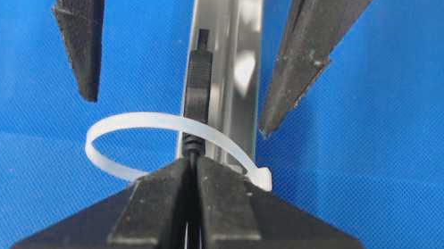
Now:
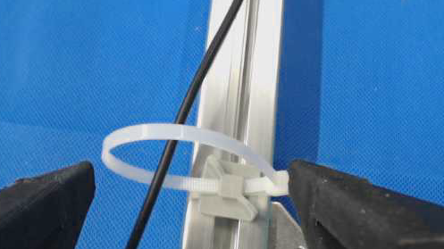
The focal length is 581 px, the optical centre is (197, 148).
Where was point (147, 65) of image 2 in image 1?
[132, 75]
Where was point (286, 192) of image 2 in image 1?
[269, 188]
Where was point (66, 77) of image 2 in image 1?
[51, 86]
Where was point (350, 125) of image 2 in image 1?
[331, 130]
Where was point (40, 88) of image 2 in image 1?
[25, 97]
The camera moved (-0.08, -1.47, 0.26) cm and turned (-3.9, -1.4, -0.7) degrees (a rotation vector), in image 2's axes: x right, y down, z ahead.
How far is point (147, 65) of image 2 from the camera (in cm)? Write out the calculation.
In image 1: (132, 75)
Lens distortion: small
With the camera's turn undone = (132, 75) rotated by (3.9, 1.4, 0.7) degrees = (147, 34)
Shift in y = 34 - 65 = -31 px
Pixels from centre = 34 - 148 = -114 px
Depth = (focal length × move down - pixels from centre × move ahead) / shift = (581 × (-1.47) - (-114) × 0.26) / (-31) = (-854.07 - (-29.64)) / (-31) = -824.43 / (-31) = 26.6 cm
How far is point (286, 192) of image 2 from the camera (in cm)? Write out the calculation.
In image 1: (269, 188)
Lens distortion: small
With the camera's turn undone = (269, 188) rotated by (3.9, 1.4, 0.7) degrees = (283, 149)
Shift in y = 149 - 192 = -43 px
Pixels from centre = 149 - 148 = 1 px
Depth = (focal length × move down - pixels from centre × move ahead) / shift = (581 × (-1.47) - 1 × 0.26) / (-43) = (-854.07 - 0.26) / (-43) = -854.33 / (-43) = 19.9 cm
